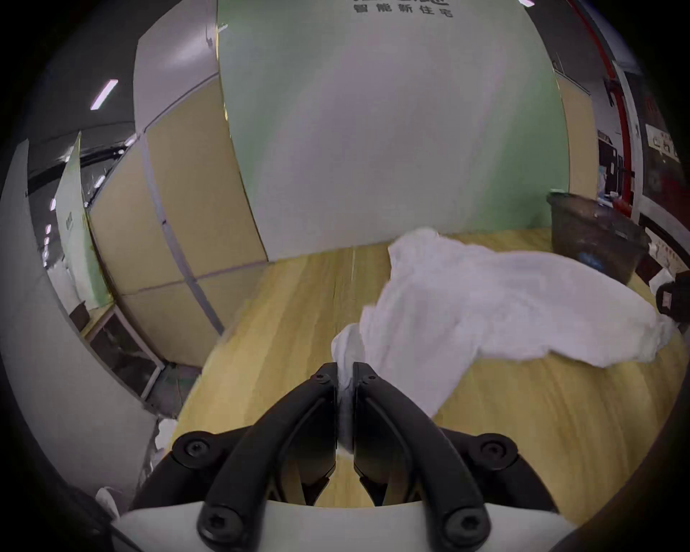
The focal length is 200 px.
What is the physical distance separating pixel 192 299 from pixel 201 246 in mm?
304

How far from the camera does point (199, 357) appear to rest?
102.0 cm

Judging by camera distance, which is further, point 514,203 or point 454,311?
point 514,203

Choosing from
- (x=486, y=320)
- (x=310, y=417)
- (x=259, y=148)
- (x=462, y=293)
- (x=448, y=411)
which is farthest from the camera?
(x=259, y=148)

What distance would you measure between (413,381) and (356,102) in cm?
60.9

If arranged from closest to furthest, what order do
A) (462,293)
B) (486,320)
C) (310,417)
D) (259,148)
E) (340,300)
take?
(310,417)
(486,320)
(462,293)
(340,300)
(259,148)

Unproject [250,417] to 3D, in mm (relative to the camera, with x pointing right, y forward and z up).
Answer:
(-126, 211, -187)

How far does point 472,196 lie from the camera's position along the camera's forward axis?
1.687 feet

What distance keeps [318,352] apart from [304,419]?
0.788 feet

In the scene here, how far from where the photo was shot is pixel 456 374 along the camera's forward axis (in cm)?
21.3

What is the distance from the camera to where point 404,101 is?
1.289 feet

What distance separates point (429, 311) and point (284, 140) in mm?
540

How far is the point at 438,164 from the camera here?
18.79 inches

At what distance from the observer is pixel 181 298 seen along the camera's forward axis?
2.503 ft

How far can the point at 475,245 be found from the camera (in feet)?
1.450

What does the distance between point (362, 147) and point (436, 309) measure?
0.438 m

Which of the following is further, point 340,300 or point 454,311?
point 340,300

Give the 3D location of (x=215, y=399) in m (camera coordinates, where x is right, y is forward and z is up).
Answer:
(-0.199, 0.236, -0.189)

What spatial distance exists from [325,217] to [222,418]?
0.533m

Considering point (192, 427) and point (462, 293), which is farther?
point (462, 293)

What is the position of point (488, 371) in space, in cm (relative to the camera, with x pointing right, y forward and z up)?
(18.2, 20.0, -12.1)

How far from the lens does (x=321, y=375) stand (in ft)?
0.307

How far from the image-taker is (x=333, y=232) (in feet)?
1.959
